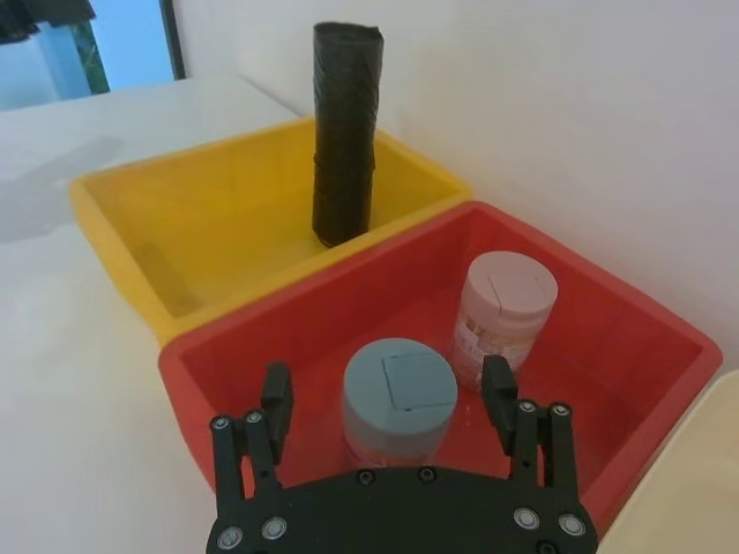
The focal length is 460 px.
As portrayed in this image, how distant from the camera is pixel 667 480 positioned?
0.249 meters

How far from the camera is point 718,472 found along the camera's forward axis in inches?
9.94

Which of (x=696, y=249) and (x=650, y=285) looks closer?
(x=696, y=249)

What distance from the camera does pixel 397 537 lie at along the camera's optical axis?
98mm

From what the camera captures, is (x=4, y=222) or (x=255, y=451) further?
(x=4, y=222)

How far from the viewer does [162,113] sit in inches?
21.26

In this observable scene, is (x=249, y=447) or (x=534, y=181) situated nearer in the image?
(x=249, y=447)

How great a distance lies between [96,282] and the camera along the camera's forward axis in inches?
13.12

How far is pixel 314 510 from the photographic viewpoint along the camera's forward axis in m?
0.106

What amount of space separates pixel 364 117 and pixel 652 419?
23.3cm

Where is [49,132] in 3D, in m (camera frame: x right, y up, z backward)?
(-0.353, 0.159, -0.491)

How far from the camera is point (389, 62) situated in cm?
42.2

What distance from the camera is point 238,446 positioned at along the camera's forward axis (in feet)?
0.471

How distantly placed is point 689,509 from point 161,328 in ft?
0.957

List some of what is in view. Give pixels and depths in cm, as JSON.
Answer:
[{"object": "blue jar", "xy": [401, 399], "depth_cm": 18.6}]

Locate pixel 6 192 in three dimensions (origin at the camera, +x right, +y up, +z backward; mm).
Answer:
(-332, 77, -408)

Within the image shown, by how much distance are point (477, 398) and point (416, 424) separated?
114 millimetres

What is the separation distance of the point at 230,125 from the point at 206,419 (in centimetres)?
42.7
